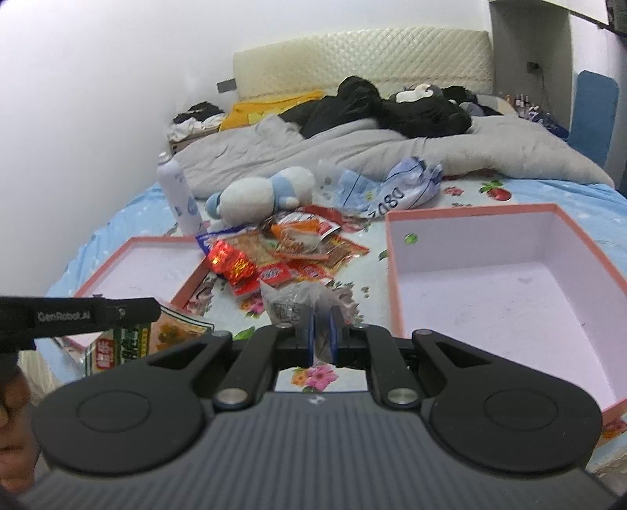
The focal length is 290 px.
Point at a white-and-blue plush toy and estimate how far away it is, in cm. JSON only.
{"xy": [251, 199], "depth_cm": 60.4}
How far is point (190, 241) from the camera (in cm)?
62.5
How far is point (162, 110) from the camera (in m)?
1.708
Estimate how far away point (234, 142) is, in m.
1.183
